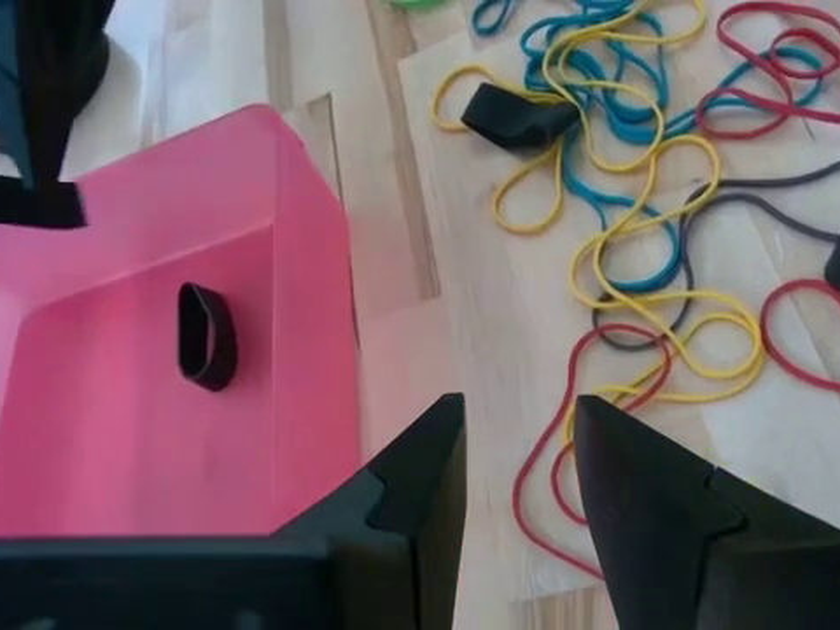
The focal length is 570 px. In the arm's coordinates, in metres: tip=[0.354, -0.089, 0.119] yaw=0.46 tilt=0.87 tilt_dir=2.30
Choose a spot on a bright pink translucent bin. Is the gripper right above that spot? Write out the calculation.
Bright pink translucent bin: pixel (70, 443)
Going straight down, the gripper lands at: (593, 509)
Error right in the picture ≈ -0.273 m
Error up in the picture ≈ 0.046 m
Picture right, in the arm's axes = (cos(yaw), sin(yaw)) = (cos(0.46), sin(0.46)) = (0.896, 0.444)
Picture up, in the arm's axes = (-sin(yaw), cos(yaw)) = (-0.444, 0.896)
Move = error right * picture right + error up * picture up = -0.273 * (0.896, 0.444) + 0.046 * (-0.444, 0.896) = (-0.265, -0.080) m
Target = tip + move = (0.354, -0.089) + (-0.265, -0.080) = (0.089, -0.169) m
Length of the move = sqrt((-0.265)^2 + (-0.080)^2) = 0.277 m
Lined up (within 0.02 m)? 0.277 >= 0.02, so no
